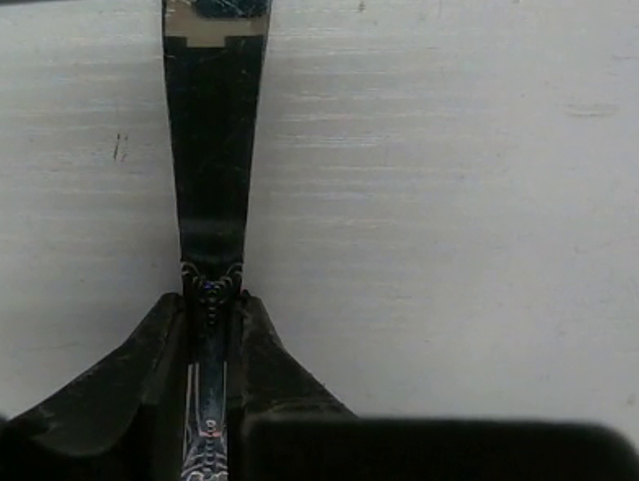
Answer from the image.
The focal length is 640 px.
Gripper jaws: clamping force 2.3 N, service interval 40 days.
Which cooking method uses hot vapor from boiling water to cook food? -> Steaming
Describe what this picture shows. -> Dark gripper jaws hold a shiny metal utensil with an ornate pattern, over a pale, lightly streaked surface.
Find the real distance, not the image one, between the spot at (469,105) and the spot at (584,246). Give it in meters. -> 0.046 metres
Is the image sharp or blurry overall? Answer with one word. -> Blurry
the spot at (469,105) or the point seen at (218,84) nearer to camera -> The point seen at (218,84)
I'd like to know the distance between the point seen at (218,84) and the spot at (582,188). Give it in meters. -> 0.088 metres
Where along the depth axis is the spot at (396,391), counting from the camera (meters)? -> 0.166 metres
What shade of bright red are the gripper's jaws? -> They're black, not red.
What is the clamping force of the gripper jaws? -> 2.3 N
